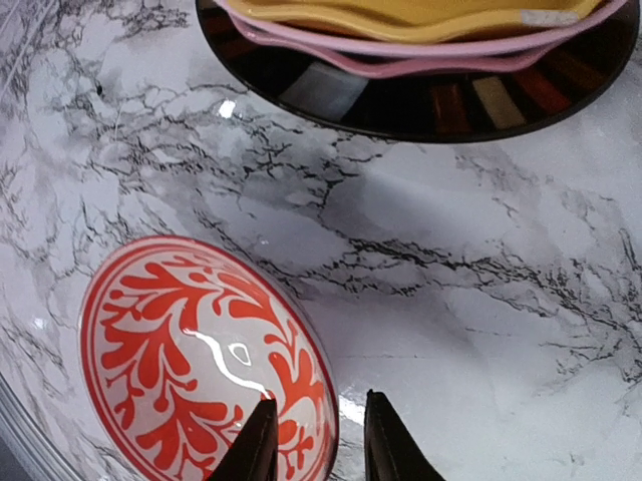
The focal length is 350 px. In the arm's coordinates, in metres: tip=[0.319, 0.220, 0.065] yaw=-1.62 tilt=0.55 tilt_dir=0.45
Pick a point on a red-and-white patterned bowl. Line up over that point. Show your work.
Red-and-white patterned bowl: at (188, 336)
Spot straight below the gripper: (320, 410)
Offset right in the picture: about -0.075 m
Offset up in the picture: about 0.005 m
Picture right, in the arm's axes = (cos(yaw), sin(yaw)) = (cos(-1.62), sin(-1.62)) = (-0.049, -0.999)
Picture up, in the arm's axes = (-sin(yaw), cos(yaw)) = (0.999, -0.049)
Move = offset right * picture right + offset up * picture up = -0.075 * (-0.049, -0.999) + 0.005 * (0.999, -0.049) = (0.009, 0.075) m
Goal = tip + move = (0.319, 0.220) + (0.009, 0.075) = (0.328, 0.295) m
Distance to move = sqrt(0.009^2 + 0.075^2) = 0.076 m
Already lined up (within 0.02 m)? 0.076 >= 0.02, so no
